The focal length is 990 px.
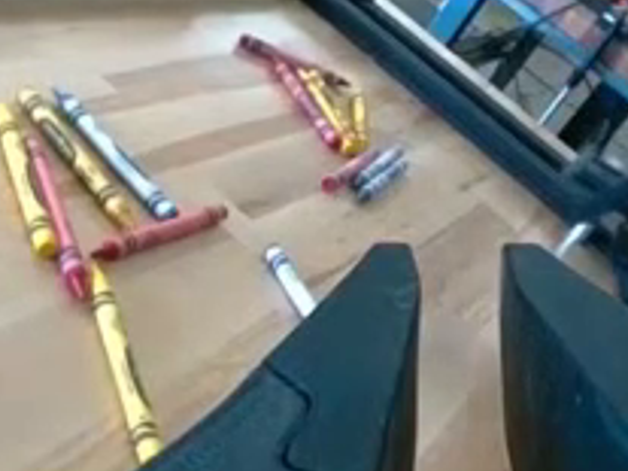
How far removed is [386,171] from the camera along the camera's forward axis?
2.026 ft

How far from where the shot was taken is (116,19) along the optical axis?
586 mm

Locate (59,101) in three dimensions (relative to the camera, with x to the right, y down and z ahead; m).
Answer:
(-0.119, -0.064, 0.466)

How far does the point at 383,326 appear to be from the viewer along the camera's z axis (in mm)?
82

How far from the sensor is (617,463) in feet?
0.23

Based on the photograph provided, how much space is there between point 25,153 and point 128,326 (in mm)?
92

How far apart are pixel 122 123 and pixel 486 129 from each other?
0.37 m

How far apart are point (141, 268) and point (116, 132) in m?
0.10

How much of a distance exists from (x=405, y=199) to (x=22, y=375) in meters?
0.33

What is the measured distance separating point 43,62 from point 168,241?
13.0 cm

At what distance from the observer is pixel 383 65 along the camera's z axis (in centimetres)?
80.4

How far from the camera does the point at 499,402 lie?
0.49 m

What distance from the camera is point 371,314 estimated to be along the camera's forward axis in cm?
8.5

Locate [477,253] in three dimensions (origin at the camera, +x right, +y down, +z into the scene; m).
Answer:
(0.104, 0.011, 0.621)

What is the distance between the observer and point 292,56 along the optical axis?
706 millimetres

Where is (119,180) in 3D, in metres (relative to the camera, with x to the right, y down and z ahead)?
(-0.086, -0.025, 0.447)

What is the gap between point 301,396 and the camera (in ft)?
0.23

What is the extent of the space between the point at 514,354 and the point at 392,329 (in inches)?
0.72
